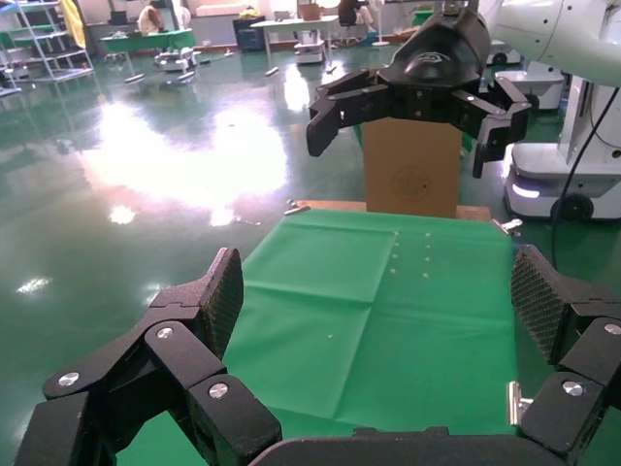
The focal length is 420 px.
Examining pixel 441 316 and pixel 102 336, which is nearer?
pixel 441 316

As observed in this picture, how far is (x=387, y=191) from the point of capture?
181.9 centimetres

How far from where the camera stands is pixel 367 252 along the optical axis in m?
0.975

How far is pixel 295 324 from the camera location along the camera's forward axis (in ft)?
2.600

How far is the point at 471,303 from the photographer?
0.812 m

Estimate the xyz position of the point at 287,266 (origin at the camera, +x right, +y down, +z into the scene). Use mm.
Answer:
(-48, 74, 943)

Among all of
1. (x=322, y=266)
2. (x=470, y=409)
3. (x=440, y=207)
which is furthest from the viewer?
(x=440, y=207)

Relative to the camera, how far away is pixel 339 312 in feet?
2.676

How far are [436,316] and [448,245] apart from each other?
25.7cm

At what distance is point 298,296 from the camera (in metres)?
0.858

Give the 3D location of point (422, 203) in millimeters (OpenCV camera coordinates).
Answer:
(492, -129, 1812)

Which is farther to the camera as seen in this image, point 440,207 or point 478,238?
point 440,207

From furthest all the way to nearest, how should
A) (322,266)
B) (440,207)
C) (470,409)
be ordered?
(440,207) → (322,266) → (470,409)

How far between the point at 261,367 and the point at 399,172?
48.80 inches

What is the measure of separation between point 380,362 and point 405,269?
268mm

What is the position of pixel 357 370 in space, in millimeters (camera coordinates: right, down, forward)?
(79, 228, 694)

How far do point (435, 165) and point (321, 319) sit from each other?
112.4 cm

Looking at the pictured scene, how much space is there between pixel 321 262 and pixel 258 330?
234 mm

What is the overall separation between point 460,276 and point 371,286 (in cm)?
19.7

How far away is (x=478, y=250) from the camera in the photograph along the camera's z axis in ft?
3.146

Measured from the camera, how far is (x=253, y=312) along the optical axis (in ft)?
2.722

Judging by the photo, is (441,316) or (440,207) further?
(440,207)

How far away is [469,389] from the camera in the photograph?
646 millimetres
